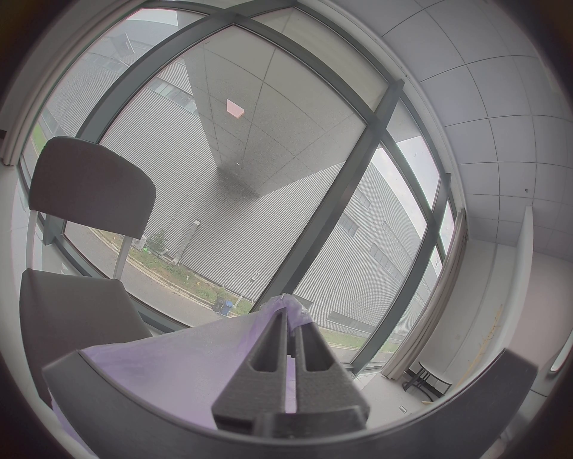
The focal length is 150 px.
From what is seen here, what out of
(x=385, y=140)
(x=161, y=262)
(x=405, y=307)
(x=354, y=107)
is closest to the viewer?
(x=161, y=262)

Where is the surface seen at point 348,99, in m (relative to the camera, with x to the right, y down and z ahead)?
(0.411, -0.876, 0.795)

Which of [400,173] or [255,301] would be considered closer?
[255,301]

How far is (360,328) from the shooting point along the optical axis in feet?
4.144

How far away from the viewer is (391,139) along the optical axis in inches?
41.98

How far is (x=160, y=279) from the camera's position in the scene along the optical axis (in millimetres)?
707

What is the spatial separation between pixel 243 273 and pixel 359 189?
0.964m

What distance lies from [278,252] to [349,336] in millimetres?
1121

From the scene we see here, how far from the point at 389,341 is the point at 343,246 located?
60.96 inches

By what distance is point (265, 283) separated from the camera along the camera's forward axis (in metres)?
0.922

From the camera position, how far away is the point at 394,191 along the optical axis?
1.178 meters

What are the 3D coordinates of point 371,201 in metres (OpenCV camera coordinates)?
(0.646, -0.223, 1.086)

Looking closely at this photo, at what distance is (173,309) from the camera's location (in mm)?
747

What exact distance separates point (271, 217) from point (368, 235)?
0.769m

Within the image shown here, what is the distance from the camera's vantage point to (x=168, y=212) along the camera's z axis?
68.7 centimetres

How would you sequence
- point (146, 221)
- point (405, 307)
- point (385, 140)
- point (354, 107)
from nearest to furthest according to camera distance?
point (146, 221) → point (354, 107) → point (385, 140) → point (405, 307)

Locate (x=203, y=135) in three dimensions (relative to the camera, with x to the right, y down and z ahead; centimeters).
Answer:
(-46.1, -52.4, 69.9)

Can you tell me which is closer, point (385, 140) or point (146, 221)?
point (146, 221)

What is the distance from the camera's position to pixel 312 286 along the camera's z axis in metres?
1.002

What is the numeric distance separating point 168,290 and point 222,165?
781 millimetres

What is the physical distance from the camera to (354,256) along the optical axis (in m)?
1.092

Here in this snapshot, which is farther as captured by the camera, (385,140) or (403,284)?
(403,284)

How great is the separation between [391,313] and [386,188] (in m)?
1.289
